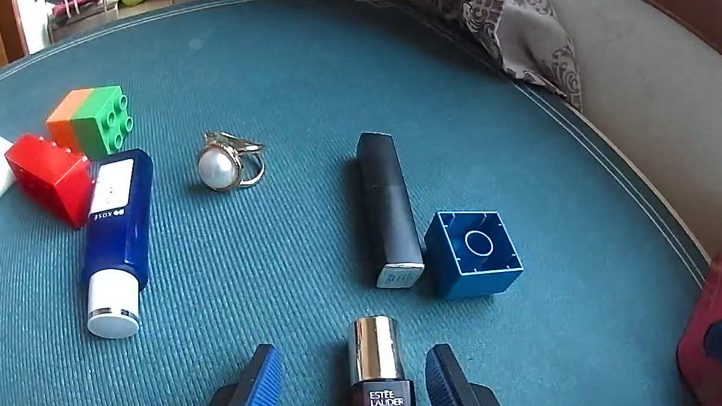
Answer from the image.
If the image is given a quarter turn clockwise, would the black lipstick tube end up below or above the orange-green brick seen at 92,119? below
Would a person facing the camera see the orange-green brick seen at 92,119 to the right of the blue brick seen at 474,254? yes
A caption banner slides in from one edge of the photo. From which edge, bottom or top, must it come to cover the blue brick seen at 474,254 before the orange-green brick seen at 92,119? bottom
